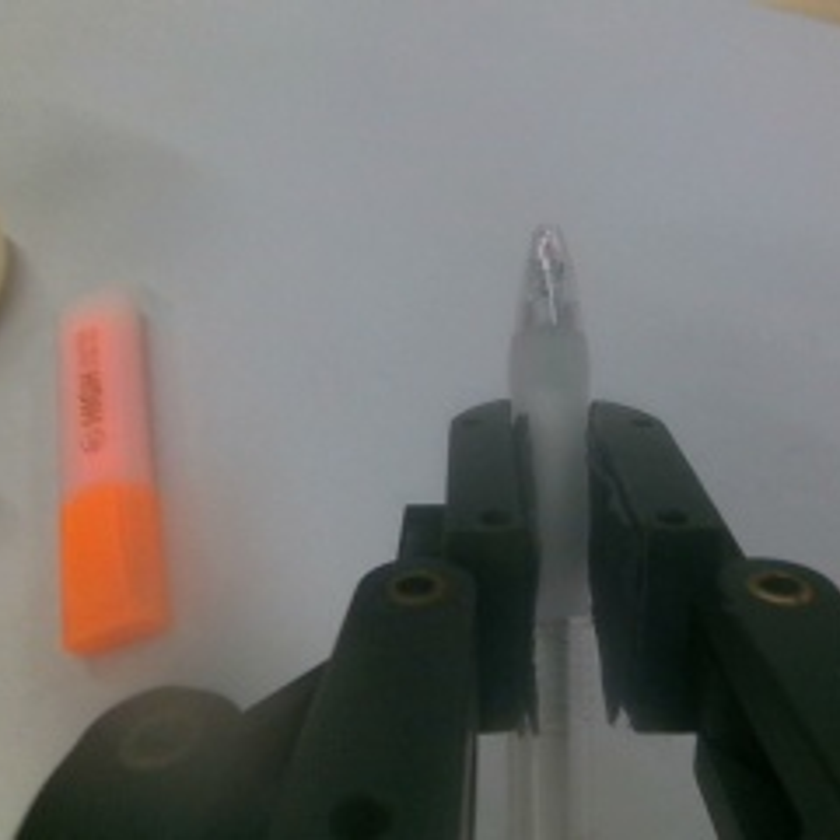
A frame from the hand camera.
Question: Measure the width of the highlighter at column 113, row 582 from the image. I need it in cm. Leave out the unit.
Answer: 2.3

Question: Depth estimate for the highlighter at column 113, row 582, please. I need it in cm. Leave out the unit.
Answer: 18.6

